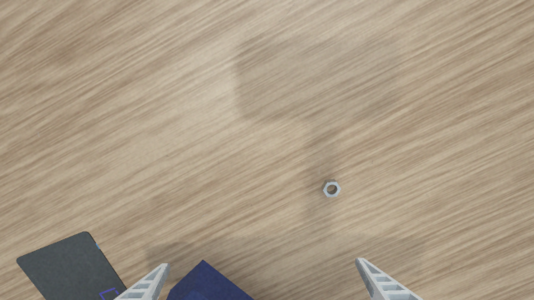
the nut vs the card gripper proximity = The nut
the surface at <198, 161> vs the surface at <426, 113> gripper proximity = The surface at <198, 161>
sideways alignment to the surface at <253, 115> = 0.5 cm left
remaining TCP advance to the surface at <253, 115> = 2.9 cm
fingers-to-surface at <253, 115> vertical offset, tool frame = 7.8 cm up
